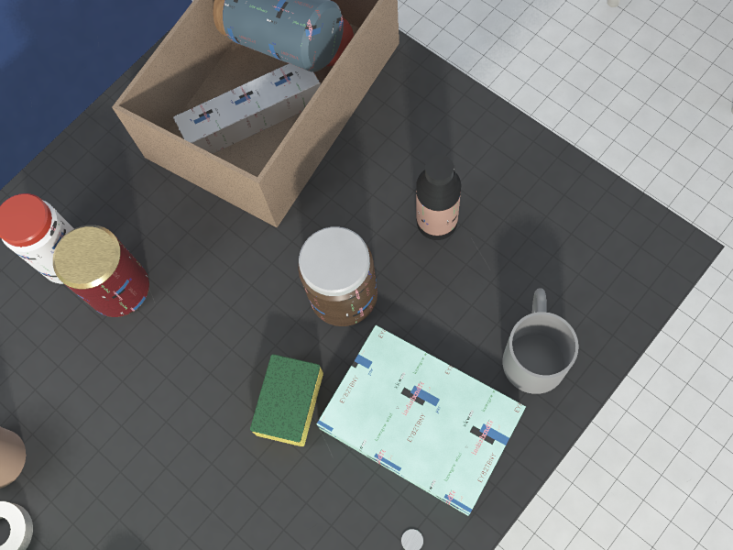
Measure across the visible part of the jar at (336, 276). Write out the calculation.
Physical size ≈ 7.6 cm
Edges: (304, 287), (373, 264)
Size in pixels = √((373 − 304)² + (287 − 264)²) = 73 px
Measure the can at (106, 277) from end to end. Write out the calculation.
Physical size ≈ 11.9 cm
Edges: (65, 235), (136, 307)
Size in pixels = √((136 − 65)² + (307 − 235)²) = 101 px
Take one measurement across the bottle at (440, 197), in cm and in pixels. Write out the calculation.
Physical size ≈ 4.7 cm
Edges: (416, 197), (459, 197)
Size in pixels = 459 − 416 = 43 px
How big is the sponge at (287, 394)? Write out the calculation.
Physical size ≈ 9.0 cm
Edges: (276, 440), (297, 360)
Size in pixels = √((297 − 276)² + (440 − 360)²) = 83 px
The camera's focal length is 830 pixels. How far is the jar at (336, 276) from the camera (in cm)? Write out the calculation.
Distance = focal length × physical size / size in pixels = 830 × 7.6 / 73 = 86.4 cm
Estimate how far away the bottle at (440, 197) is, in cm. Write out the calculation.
Distance = focal length × physical size / size in pixels = 830 × 4.7 / 43 = 90.7 cm
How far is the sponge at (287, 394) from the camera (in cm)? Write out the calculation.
Distance = focal length × physical size / size in pixels = 830 × 9.0 / 83 = 90.0 cm
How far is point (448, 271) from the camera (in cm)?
97.2
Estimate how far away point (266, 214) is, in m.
0.983
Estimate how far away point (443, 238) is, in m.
0.985
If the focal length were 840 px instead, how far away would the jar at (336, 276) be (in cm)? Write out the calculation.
Distance = focal length × physical size / size in pixels = 840 × 7.6 / 73 = 87.5 cm
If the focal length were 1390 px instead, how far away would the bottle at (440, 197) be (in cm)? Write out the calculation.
Distance = focal length × physical size / size in pixels = 1390 × 4.7 / 43 = 151.9 cm
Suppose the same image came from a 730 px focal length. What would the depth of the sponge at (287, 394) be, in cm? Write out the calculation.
Distance = focal length × physical size / size in pixels = 730 × 9.0 / 83 = 79.2 cm
